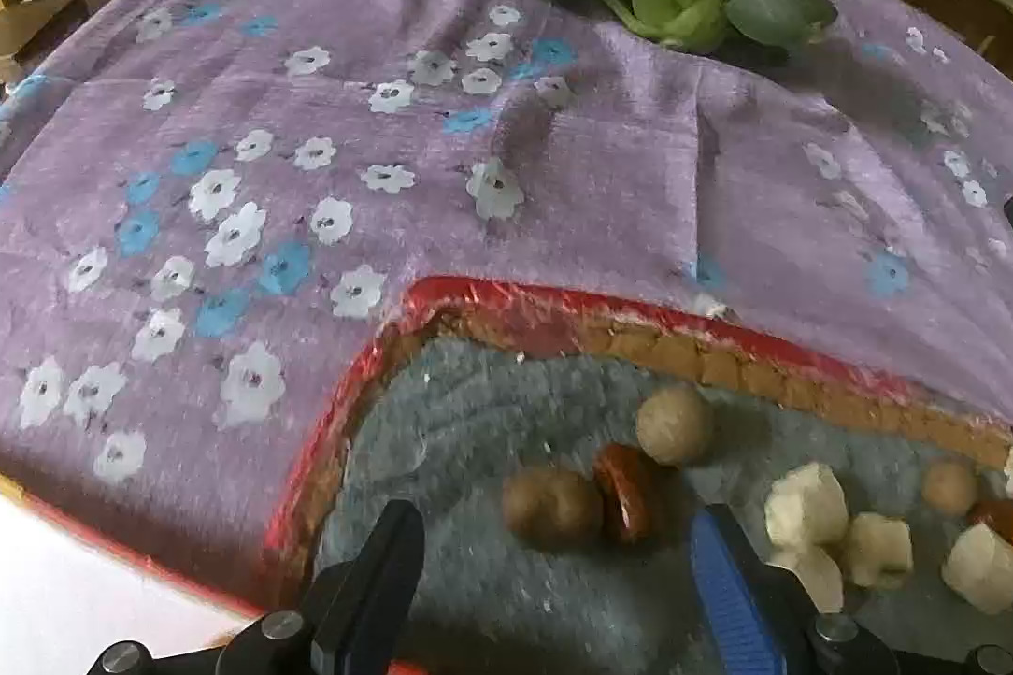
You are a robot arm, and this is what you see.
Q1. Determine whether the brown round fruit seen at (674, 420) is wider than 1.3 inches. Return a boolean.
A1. false

